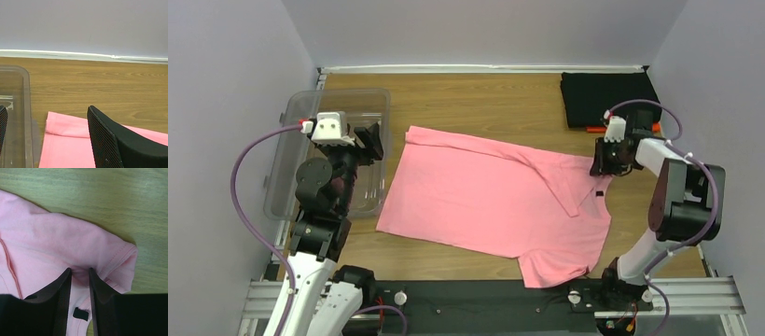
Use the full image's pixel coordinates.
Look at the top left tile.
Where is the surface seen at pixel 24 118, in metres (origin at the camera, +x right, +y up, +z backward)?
(-0.125, -0.073, -0.406)

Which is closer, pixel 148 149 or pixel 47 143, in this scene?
pixel 148 149

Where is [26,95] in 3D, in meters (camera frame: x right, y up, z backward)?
(-0.130, -0.027, -0.442)

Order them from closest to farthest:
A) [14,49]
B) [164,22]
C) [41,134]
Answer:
[41,134], [14,49], [164,22]

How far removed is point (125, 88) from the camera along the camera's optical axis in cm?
66.0

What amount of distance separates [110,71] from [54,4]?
0.939 ft

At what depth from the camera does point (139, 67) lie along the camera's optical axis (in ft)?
2.47

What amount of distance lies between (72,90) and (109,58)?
23.1 centimetres

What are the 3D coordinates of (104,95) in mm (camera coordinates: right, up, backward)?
(58, -35, -616)

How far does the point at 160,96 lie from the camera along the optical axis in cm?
67.0

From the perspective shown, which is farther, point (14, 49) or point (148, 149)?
point (14, 49)

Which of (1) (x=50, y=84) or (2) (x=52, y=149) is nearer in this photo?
(2) (x=52, y=149)

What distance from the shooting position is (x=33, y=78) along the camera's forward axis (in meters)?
0.60

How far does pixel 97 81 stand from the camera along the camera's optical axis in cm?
65.4

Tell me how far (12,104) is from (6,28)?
26.3 cm

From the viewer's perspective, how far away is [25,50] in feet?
2.25

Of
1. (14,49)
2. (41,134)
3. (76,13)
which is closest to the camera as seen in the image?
(41,134)

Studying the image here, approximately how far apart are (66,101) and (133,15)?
36.0cm

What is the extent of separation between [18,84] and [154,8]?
49.1 cm

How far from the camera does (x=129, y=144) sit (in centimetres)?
7.9

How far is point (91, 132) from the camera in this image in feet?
0.46

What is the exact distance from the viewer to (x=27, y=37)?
65.9cm

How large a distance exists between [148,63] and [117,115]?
0.31 meters
